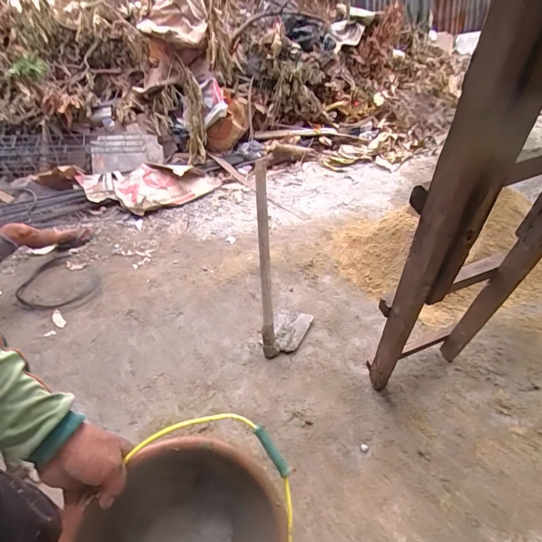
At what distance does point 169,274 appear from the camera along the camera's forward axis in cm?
214.1

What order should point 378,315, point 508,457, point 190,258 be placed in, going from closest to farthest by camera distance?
point 508,457
point 378,315
point 190,258

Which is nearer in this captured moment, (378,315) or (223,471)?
(223,471)

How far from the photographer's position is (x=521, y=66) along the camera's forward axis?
48.9 centimetres

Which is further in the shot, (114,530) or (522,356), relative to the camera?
(522,356)

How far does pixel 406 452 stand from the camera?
120.7cm

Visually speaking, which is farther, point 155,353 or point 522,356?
point 155,353

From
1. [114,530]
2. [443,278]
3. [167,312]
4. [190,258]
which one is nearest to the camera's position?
[114,530]

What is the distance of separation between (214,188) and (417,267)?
2.251m

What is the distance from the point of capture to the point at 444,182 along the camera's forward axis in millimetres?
654

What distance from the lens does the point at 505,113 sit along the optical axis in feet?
1.783

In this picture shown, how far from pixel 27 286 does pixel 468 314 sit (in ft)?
7.367

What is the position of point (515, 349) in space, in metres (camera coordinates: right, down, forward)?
(0.937, 0.302, 1.472)

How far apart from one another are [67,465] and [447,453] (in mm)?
1128

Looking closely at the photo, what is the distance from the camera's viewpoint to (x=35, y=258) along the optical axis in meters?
2.419

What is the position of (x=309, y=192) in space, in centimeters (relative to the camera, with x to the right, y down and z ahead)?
(27.2, -55.7, 271.9)

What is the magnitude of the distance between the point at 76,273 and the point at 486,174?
2.256 meters

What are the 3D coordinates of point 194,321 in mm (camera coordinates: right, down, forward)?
(-369, 245, 1850)

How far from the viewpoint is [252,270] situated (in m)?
2.104

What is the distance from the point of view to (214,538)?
2.046ft

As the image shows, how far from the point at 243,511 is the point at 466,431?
2.905 feet

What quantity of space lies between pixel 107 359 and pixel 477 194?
5.217ft

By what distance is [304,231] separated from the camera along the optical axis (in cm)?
239.3
